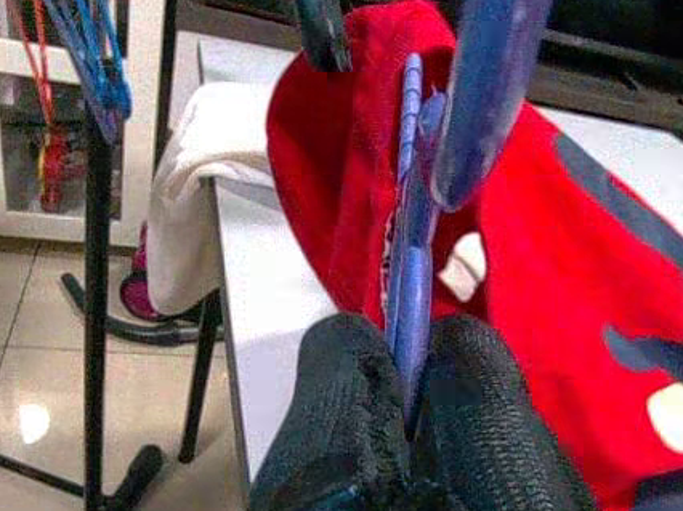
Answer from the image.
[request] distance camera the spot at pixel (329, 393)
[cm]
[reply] 7.0 centimeters
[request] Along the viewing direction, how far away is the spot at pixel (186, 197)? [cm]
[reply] 54.2 centimeters
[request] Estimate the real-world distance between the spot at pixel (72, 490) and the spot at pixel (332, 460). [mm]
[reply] 1077 millimeters
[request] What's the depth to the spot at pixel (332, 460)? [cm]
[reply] 6.1 centimeters
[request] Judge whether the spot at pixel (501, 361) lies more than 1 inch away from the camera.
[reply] Yes
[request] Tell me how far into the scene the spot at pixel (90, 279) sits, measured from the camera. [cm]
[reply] 76.7 centimeters
